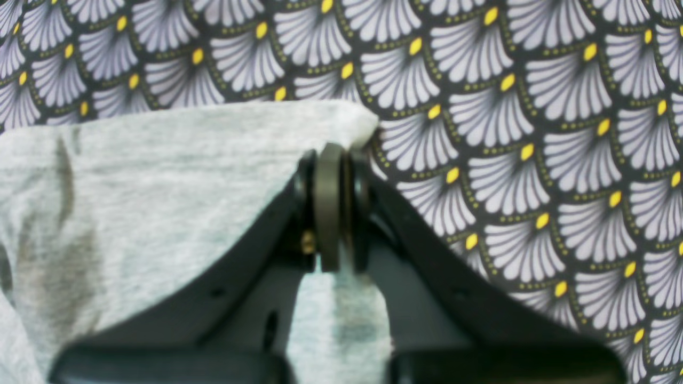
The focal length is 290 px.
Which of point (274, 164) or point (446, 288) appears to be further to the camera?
point (274, 164)

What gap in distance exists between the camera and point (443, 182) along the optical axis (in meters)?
0.109

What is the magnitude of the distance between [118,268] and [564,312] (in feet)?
0.606

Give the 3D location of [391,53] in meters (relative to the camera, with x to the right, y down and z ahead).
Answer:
(0.018, -0.051, 0.107)

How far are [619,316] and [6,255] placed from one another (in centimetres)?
25.5

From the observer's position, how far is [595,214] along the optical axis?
10.8 cm

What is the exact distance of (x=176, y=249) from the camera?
12.4 cm

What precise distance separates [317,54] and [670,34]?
0.128 meters

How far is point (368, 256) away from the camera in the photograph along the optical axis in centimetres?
9.7

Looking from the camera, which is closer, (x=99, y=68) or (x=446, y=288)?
(x=446, y=288)

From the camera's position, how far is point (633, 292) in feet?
0.362

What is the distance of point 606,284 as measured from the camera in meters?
0.111

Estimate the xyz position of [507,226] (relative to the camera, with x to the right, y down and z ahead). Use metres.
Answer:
(0.062, 0.013, 0.110)

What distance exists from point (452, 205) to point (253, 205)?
0.077 m

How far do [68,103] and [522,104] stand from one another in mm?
179

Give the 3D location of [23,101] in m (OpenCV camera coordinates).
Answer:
(-0.133, -0.038, 0.120)

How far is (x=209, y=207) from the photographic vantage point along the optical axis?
121 mm

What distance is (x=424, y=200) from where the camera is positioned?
11.0cm

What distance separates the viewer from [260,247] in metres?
0.072

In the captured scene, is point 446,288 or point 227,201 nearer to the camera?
point 446,288

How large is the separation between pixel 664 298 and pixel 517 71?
104 mm
